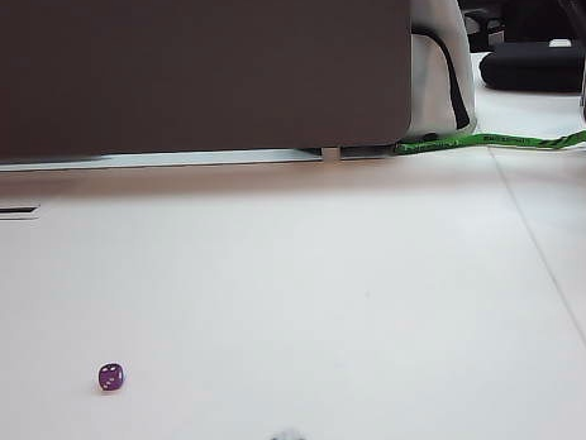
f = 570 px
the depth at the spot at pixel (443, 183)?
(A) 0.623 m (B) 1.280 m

A

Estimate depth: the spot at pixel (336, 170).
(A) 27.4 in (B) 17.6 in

A

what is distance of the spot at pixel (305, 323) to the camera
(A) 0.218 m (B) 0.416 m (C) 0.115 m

B

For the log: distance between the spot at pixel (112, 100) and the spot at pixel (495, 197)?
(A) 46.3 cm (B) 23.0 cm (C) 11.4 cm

A

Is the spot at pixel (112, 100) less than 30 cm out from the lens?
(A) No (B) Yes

A

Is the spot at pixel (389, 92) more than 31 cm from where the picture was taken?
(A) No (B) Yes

B

